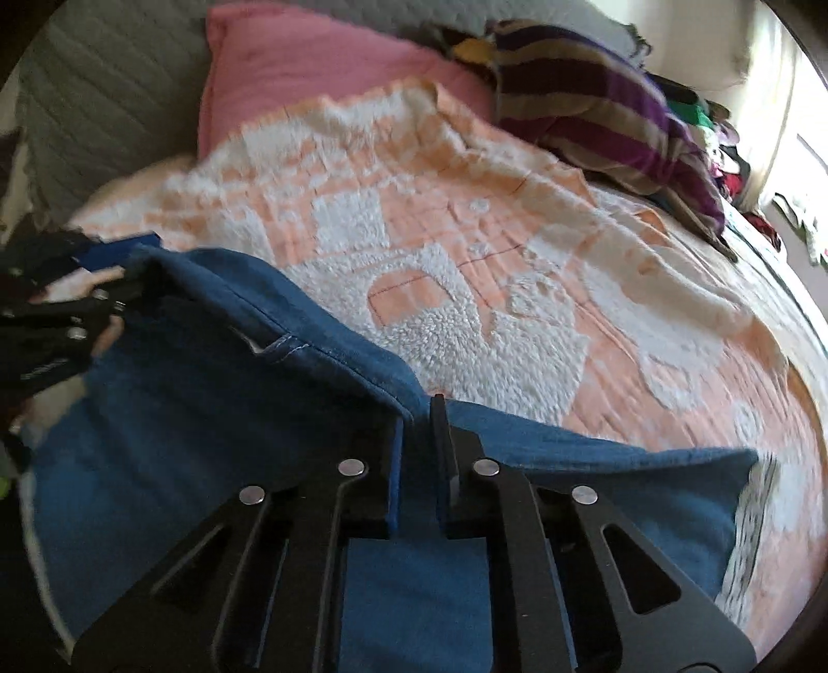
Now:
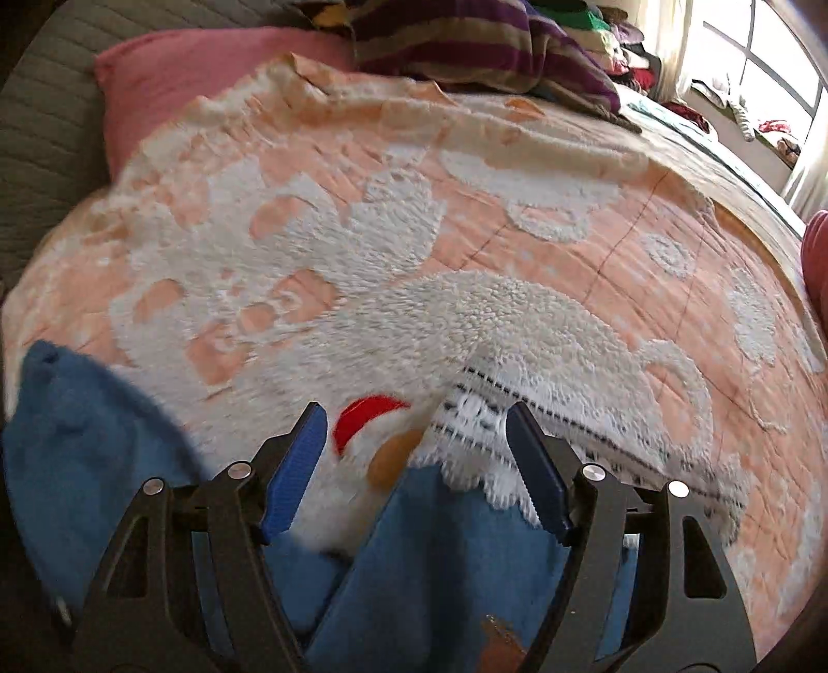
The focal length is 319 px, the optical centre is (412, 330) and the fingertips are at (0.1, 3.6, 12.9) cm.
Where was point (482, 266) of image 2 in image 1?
[614, 431]
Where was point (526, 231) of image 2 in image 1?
[654, 394]
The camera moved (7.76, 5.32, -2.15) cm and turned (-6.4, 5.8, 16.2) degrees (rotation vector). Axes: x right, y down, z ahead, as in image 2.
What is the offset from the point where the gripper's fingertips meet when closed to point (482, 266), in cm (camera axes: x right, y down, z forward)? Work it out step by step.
In image 1: (614, 431)
Lens distortion: too large to triangulate
Depth ~ 20.7 cm
Right of the camera ~ 4.7 cm
Down from the camera ~ -4.3 cm
From the fingertips = (right, down, depth) - fingertips = (4.7, -4.3, 20.7) - (0.1, 3.6, 12.9) = (4.6, -7.9, 7.8) cm
Would closing now pinch that exact spot? no
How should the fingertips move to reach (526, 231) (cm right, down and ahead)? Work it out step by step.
In image 1: (654, 394)
Lens distortion: too large to triangulate
Depth ~ 22.8 cm
Right of the camera ~ 8.8 cm
Down from the camera ~ -7.7 cm
From the fingertips = (right, down, depth) - fingertips = (8.8, -7.7, 22.8) - (0.1, 3.6, 12.9) = (8.7, -11.3, 9.9) cm
Would closing now pinch that exact spot? no
